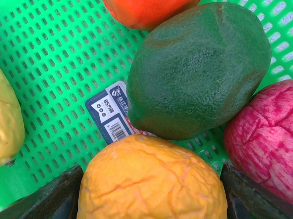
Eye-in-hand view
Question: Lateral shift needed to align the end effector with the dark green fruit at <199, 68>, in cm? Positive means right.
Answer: +1.9

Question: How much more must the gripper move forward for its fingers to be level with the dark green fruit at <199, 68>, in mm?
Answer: 5

